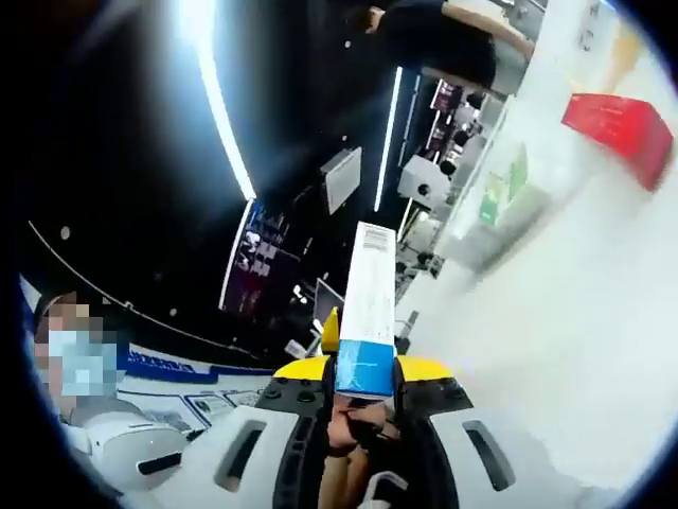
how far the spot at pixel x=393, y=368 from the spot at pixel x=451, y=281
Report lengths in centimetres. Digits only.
39.8
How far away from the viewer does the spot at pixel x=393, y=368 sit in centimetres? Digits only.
10.1
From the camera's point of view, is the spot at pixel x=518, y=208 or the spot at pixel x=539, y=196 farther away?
spot at pixel x=518, y=208
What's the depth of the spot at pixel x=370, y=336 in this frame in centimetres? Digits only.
11.3
